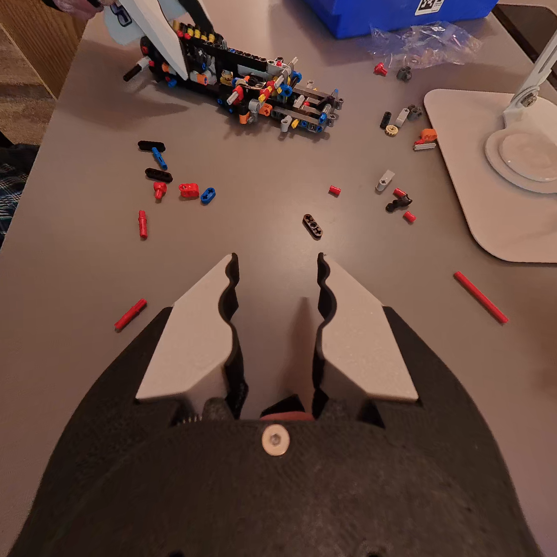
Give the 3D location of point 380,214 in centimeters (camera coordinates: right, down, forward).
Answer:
(9.1, -5.7, 20.8)

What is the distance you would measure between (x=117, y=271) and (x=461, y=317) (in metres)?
0.26

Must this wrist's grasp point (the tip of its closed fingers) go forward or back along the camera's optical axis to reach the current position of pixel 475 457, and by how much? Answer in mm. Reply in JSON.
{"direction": "back", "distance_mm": 102}

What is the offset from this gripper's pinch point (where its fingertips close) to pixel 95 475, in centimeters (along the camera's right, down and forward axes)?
(-3.7, 5.5, -10.5)

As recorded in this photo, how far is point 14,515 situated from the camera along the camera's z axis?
119 mm

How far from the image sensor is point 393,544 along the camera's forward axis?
0.122 ft

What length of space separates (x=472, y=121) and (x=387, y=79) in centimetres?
11.0

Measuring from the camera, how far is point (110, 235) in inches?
7.17

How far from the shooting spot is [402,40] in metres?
0.31

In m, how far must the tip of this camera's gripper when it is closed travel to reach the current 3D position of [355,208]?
0.10

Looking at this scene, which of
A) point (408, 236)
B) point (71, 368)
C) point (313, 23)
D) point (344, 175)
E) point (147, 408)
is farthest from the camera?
point (313, 23)

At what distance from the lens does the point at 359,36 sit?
0.32m

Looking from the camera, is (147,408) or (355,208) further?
(355,208)

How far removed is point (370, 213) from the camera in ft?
0.68

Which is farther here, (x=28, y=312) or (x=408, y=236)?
(x=408, y=236)

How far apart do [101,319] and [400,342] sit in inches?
7.07

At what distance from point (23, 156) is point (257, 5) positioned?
38.2 centimetres

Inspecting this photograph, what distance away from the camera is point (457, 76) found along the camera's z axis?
0.969 ft

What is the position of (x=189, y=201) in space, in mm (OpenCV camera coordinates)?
(-76, -65, 199)

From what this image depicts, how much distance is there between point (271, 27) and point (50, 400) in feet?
1.50

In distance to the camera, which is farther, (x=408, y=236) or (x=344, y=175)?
(x=344, y=175)

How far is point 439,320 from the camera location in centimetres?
17.4

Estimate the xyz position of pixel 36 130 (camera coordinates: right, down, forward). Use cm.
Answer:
(-126.6, -77.5, 122.5)

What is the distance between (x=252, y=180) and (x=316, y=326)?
0.14m

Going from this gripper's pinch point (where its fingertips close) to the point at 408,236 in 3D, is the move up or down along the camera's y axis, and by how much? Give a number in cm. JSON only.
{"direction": "up", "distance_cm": 2.1}

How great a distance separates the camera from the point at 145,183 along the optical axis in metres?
0.20

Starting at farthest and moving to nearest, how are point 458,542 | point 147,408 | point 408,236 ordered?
point 408,236 → point 147,408 → point 458,542
